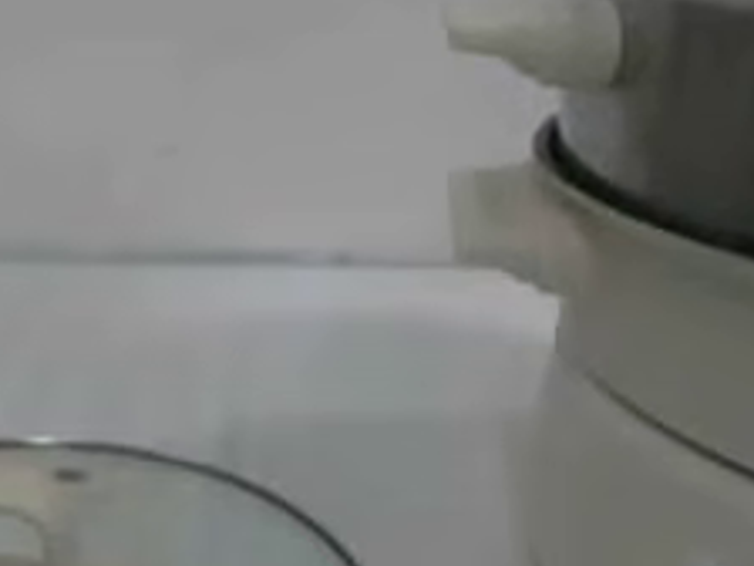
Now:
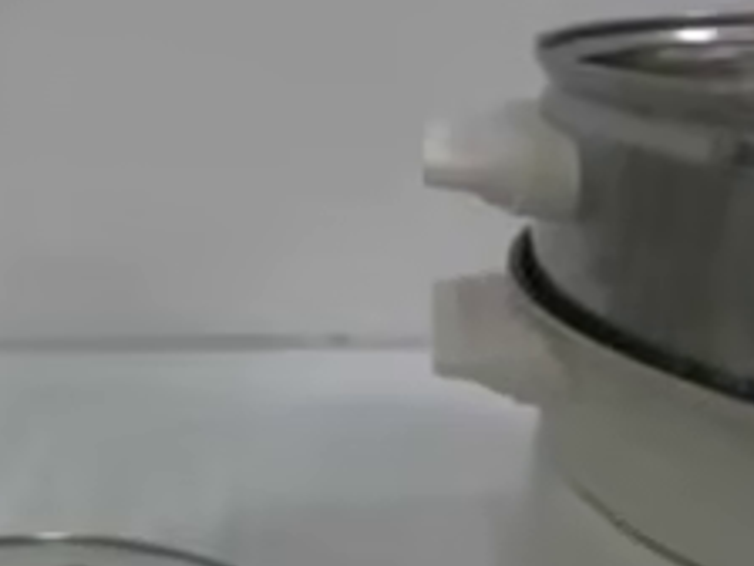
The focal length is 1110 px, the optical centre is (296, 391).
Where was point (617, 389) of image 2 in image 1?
[654, 270]
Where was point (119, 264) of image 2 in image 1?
[117, 173]
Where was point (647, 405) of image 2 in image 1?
[687, 287]
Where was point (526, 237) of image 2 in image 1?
[554, 127]
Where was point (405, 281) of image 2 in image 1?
[413, 198]
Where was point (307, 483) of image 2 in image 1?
[310, 396]
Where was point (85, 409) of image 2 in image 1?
[80, 319]
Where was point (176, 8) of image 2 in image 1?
out of view
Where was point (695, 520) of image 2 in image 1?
[733, 411]
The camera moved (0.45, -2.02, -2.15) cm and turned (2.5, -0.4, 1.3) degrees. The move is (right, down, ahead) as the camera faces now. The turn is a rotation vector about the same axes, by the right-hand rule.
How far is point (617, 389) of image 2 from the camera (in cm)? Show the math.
Same point in image 1: (654, 270)
Lens distortion: small
Without the rotation = (654, 270) rotated by (-2.5, 0.4, -1.3) degrees = (659, 310)
Parallax in y = 310 − 389 = -79 px
Pixels from centre = 310 − 391 = -81 px
Depth = (focal length × move down − pixels from centre × move ahead) / parallax = (1110 × (-2.02) − (-81) × (-2.15)) / (-79) = (-2242.2 − 174.15) / (-79) = -2416.35 / (-79) = 30.6 cm
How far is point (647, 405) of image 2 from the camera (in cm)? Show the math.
Same point in image 1: (687, 287)
Lens distortion: small
Without the rotation = (687, 287) rotated by (-2.5, 0.4, -1.3) degrees = (693, 327)
Parallax in y = 327 − 405 = -78 px
Pixels from centre = 327 − 391 = -64 px
Depth = (focal length × move down − pixels from centre × move ahead) / parallax = (1110 × (-2.02) − (-64) × (-2.15)) / (-78) = (-2242.2 − 137.6) / (-78) = -2379.8 / (-78) = 30.5 cm
